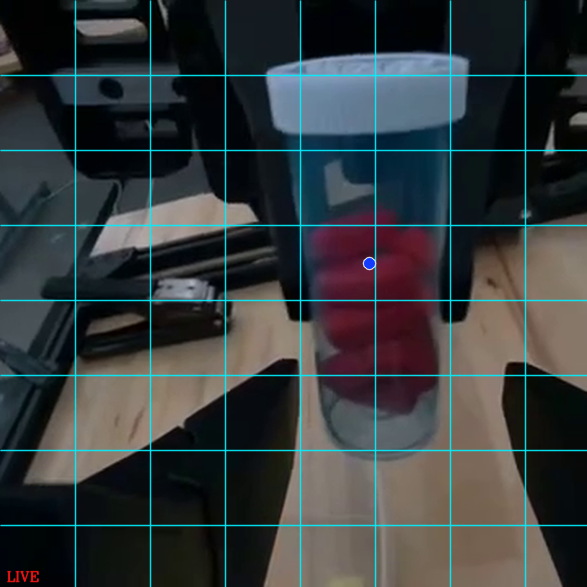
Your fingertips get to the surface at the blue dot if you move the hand 0.009 m left, 0.033 m up and 0.020 m back.
